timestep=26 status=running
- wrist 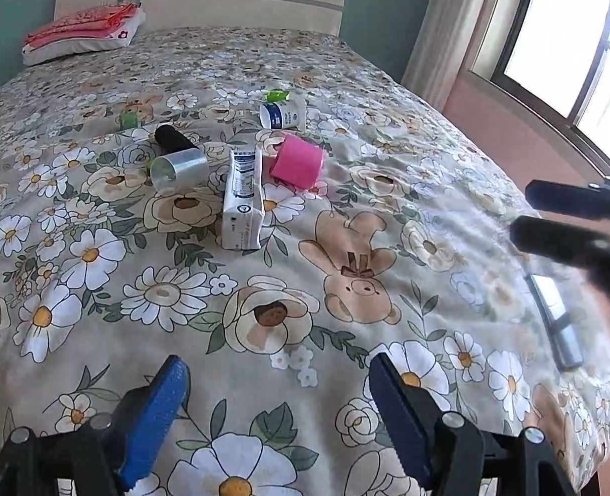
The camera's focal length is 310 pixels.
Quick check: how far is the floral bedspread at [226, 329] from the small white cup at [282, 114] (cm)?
36.3
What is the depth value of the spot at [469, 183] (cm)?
50.8
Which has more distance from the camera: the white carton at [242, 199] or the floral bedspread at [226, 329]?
white carton
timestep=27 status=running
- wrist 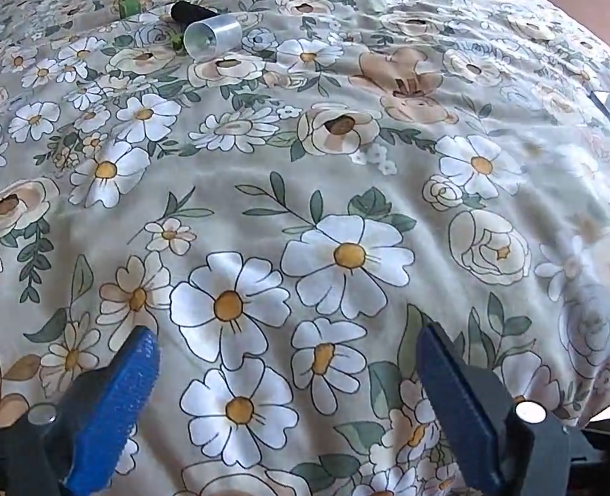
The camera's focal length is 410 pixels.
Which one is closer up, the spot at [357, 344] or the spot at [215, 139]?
spot at [357, 344]
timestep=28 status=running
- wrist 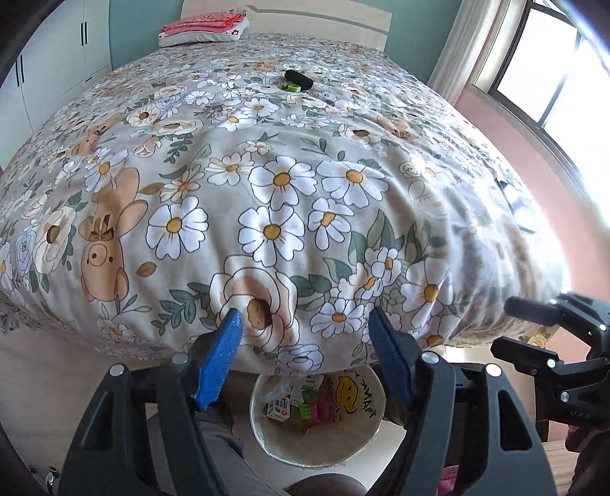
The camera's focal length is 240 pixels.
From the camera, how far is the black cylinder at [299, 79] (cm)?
44.2
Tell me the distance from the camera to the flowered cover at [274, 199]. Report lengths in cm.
22.1
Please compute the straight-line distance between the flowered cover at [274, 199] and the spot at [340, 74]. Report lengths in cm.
67.1
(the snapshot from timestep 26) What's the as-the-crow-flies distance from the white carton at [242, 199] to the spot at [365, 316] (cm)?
15.1
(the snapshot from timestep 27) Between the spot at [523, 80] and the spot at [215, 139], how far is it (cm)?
37.3
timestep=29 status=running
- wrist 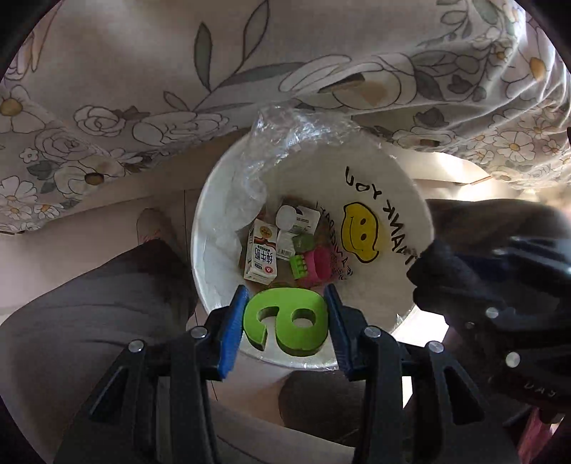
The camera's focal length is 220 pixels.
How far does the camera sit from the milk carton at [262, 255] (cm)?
36.6
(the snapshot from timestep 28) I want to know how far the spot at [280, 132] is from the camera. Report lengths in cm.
29.7
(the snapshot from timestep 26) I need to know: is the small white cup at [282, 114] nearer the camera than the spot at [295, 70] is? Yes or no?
yes
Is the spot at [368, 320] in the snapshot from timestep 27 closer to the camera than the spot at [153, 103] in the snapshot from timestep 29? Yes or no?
no
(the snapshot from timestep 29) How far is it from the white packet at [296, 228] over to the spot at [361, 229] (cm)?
13.2
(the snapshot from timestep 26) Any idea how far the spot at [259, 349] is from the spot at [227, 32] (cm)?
164.9
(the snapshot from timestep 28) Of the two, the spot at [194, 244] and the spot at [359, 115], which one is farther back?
spot at [359, 115]
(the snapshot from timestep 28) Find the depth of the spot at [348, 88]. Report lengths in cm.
50.0
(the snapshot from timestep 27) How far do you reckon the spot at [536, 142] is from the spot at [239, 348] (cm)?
32.8
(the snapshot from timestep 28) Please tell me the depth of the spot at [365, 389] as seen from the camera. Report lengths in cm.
41.3
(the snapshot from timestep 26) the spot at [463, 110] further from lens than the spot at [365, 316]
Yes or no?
yes
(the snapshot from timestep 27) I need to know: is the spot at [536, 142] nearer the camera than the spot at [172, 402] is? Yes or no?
no
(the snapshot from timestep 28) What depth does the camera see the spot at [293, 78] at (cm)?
45.0
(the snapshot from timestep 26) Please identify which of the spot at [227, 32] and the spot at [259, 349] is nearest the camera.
spot at [259, 349]
